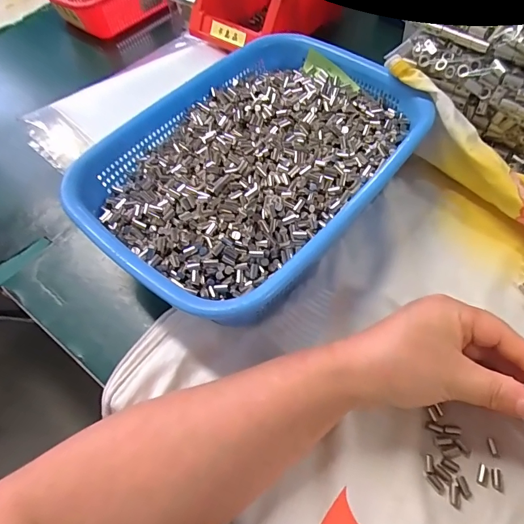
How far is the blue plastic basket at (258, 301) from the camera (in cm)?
35.3
